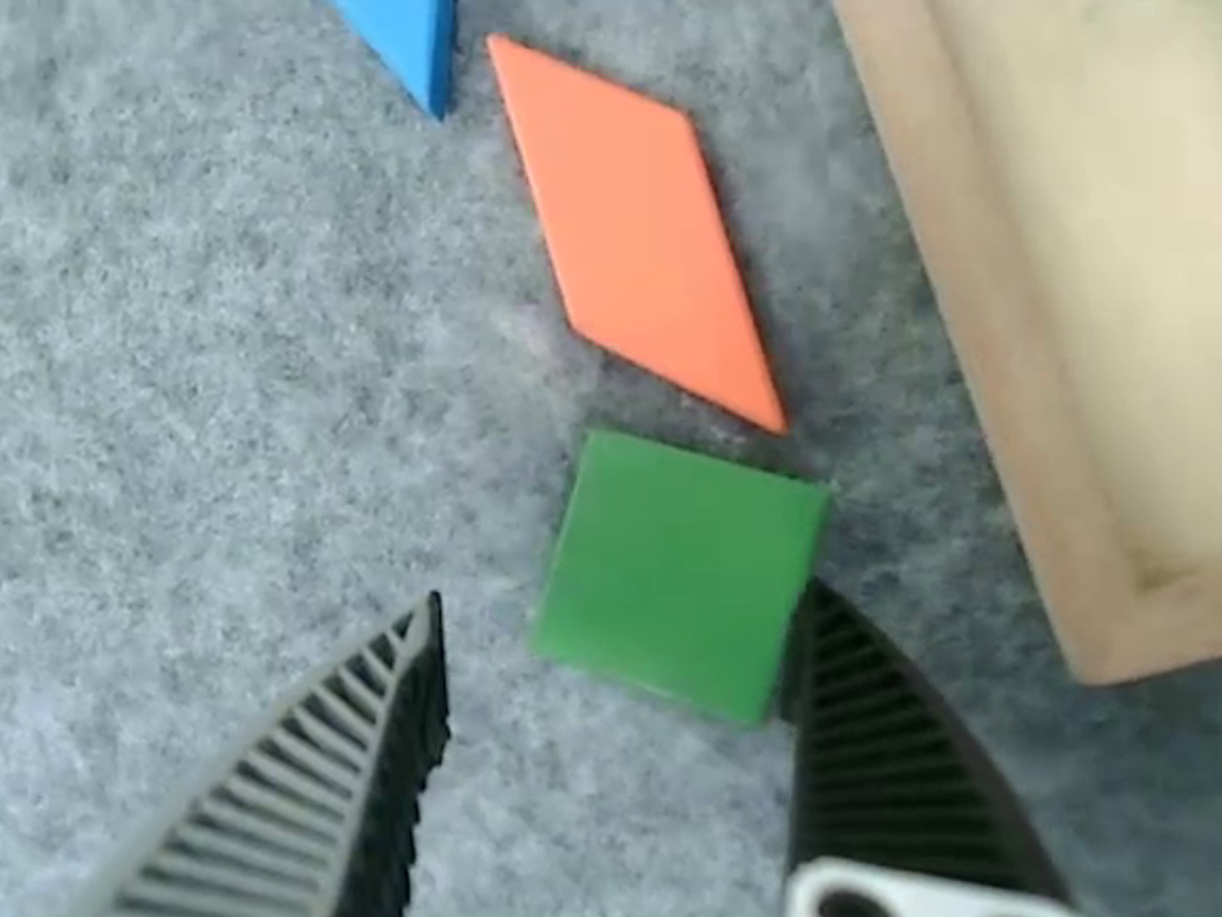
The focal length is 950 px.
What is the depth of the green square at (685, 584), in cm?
13.7
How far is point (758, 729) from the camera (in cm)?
14.4
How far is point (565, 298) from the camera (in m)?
0.144
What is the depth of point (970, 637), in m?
0.137
